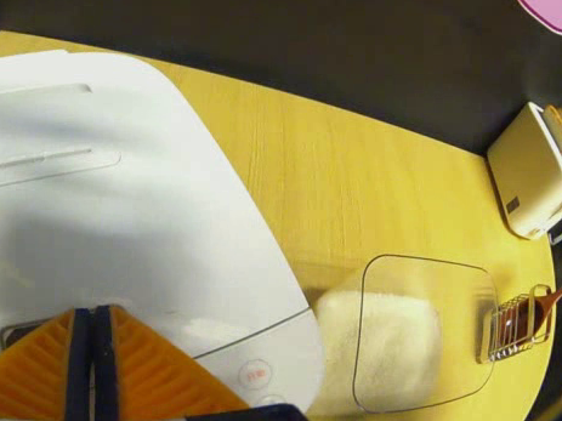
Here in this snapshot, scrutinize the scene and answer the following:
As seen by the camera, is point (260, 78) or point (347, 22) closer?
point (347, 22)

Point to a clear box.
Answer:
(415, 330)

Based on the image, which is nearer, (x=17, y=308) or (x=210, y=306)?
(x=17, y=308)

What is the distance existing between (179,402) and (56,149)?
6.80 inches

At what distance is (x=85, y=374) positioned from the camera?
3.93 inches

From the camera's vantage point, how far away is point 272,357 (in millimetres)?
180

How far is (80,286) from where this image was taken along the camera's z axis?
15.9 centimetres

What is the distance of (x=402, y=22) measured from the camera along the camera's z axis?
41.7 cm

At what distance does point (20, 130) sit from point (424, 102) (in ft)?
1.90

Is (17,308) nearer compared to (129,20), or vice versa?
(17,308)

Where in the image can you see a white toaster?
[538, 172]

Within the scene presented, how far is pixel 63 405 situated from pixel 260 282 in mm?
127

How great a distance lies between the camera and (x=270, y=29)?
17.27 inches

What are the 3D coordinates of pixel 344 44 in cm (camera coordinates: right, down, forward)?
(10.0, -22.7, 46.2)

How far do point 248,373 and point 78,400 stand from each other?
0.319 feet

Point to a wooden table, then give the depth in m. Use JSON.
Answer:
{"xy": [348, 166], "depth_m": 0.579}

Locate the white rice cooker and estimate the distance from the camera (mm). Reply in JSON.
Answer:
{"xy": [45, 216], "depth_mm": 168}

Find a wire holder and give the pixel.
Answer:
(517, 323)

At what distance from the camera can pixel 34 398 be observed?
0.261 feet

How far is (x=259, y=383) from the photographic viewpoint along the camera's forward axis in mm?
170

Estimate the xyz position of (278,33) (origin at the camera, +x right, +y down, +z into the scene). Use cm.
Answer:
(1.4, -24.2, 44.7)

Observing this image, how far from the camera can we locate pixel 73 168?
0.19 meters
